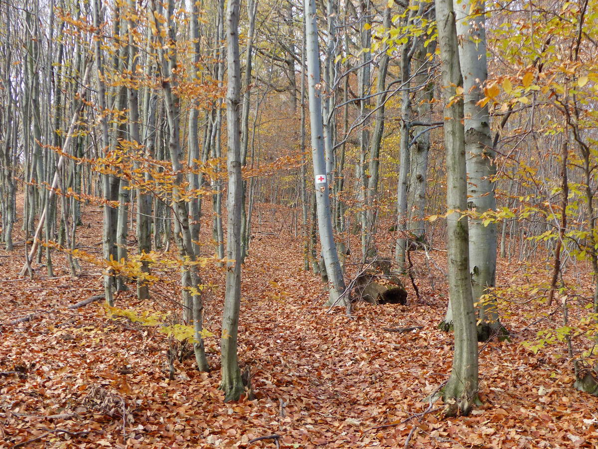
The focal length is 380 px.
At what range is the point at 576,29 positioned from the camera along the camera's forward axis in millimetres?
3283

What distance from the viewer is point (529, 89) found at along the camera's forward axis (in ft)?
8.09

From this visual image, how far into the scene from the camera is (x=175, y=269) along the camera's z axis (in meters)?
5.70

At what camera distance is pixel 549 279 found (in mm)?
4676

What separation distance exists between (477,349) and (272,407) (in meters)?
2.31

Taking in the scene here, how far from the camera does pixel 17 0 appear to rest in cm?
1201

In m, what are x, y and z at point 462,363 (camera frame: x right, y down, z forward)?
(1.53, 1.30, 3.60)

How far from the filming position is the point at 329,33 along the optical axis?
977 cm

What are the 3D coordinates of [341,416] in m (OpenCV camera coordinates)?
(0.48, 2.15, 4.32)

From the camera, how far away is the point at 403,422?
3801mm

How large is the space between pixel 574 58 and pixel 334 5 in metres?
10.5

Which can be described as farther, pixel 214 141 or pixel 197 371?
pixel 214 141

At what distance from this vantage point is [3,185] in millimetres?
15484

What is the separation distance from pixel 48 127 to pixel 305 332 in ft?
32.8

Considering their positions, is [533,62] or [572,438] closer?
[572,438]

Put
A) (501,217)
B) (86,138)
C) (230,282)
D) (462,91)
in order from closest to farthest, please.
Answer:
(462,91) → (501,217) → (230,282) → (86,138)

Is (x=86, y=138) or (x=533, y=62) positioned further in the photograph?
(x=86, y=138)

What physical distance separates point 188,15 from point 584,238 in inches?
288

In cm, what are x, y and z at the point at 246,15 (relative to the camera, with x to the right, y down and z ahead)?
(-188, -745, 1373)

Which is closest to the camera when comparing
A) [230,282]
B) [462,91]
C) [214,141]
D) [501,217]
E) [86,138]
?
[462,91]

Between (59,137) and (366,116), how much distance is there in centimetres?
940

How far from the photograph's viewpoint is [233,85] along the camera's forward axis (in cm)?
425

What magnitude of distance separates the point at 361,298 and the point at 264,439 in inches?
174
